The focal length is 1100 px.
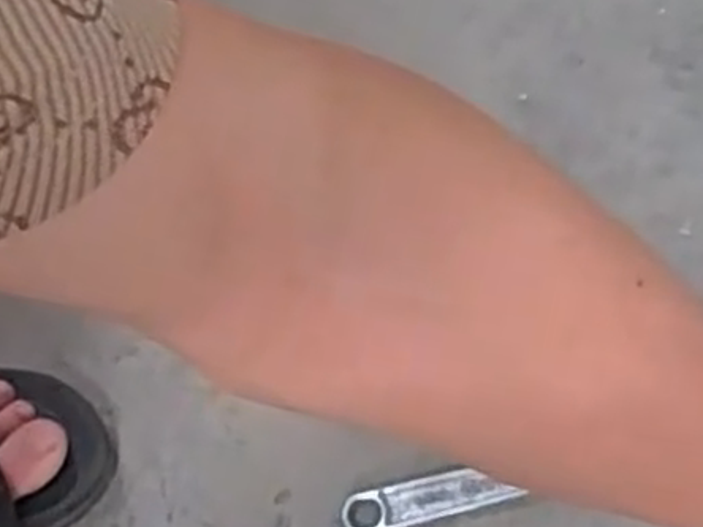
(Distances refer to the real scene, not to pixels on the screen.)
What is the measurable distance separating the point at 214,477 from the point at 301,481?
48 millimetres

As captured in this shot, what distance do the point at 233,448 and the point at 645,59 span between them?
360mm

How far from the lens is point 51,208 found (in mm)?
187

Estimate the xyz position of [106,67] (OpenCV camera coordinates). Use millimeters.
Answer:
(-41, -33, 188)

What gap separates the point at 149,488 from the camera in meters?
0.60

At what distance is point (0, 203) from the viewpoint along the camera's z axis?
183 millimetres

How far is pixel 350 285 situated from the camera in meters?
0.23

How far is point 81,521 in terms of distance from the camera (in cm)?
59.4

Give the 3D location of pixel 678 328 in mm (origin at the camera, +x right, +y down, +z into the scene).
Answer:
(82, 16, 270)

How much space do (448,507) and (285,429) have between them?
101mm

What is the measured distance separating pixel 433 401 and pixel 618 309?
0.05 m

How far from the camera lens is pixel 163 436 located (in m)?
0.61

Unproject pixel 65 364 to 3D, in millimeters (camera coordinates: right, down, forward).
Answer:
(-162, 58, 633)

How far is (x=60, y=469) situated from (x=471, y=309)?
40.0cm

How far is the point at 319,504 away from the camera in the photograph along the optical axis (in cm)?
58.9

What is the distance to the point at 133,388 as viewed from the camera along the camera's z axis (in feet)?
2.05

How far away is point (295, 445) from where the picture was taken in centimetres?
60.4
